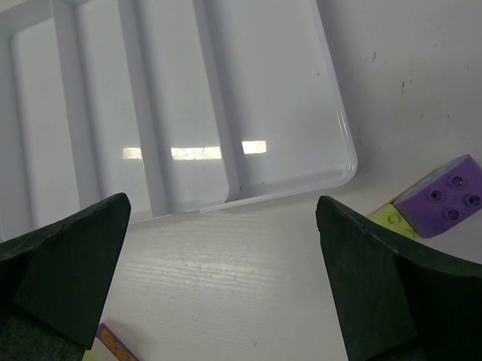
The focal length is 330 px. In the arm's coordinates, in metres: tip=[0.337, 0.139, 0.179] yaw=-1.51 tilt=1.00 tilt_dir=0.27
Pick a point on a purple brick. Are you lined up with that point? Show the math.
Purple brick: pixel (448, 195)
Where the gripper would land if lowered straight down: (276, 198)
Offset right in the image ≈ 0.120 m
Offset up in the image ≈ 0.003 m
Image right, in the arm's axes = (cos(yaw), sin(yaw)) = (cos(-1.51), sin(-1.51)) = (0.061, -0.998)
Image up, in the arm's axes = (-sin(yaw), cos(yaw)) = (0.998, 0.061)
Move = offset right × image right + offset up × image up = 0.120 × (0.061, -0.998) + 0.003 × (0.998, 0.061) = (0.010, -0.120) m
Goal = tip + move = (0.337, 0.139) + (0.010, -0.120) = (0.347, 0.019) m
Distance to move = √(0.010² + (-0.120)²) = 0.120 m
Lined up (within 0.02 m)? 0.120 ≥ 0.02, so no
